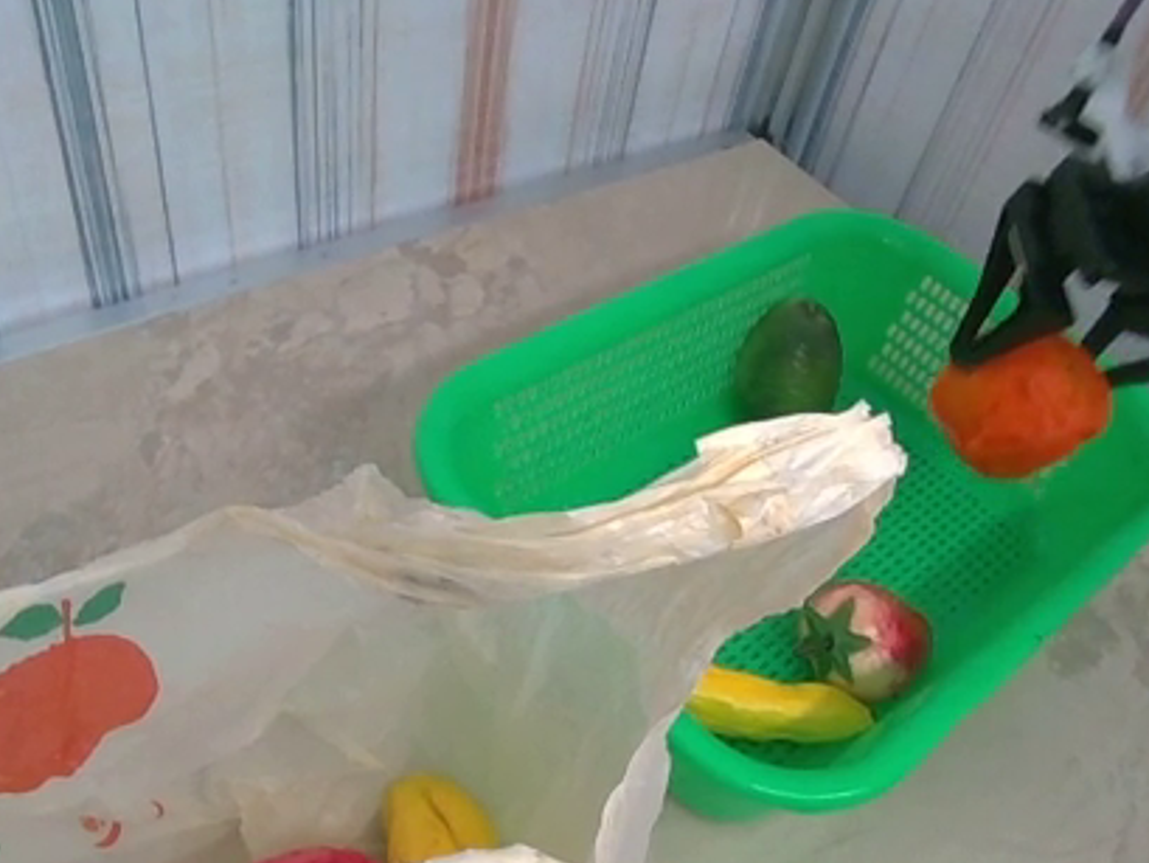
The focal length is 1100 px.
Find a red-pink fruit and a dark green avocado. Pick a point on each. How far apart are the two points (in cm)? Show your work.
Red-pink fruit: pixel (872, 636), depth ~ 51.1 cm
Dark green avocado: pixel (788, 355), depth ~ 61.0 cm
Gap in the image plane ~ 15.3 cm
Depth gap = 61.0 - 51.1 = 9.9 cm
Straight-line distance = sqrt(gap in the image plane**2 + depth gap**2) = sqrt(15.3**2 + 9.9**2) = 18.2 cm
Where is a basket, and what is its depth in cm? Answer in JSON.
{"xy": [619, 394], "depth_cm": 58.0}
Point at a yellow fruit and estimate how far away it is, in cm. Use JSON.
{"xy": [428, 816], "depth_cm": 43.6}
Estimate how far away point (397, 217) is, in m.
0.758
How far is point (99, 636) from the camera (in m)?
0.296
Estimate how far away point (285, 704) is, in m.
0.414
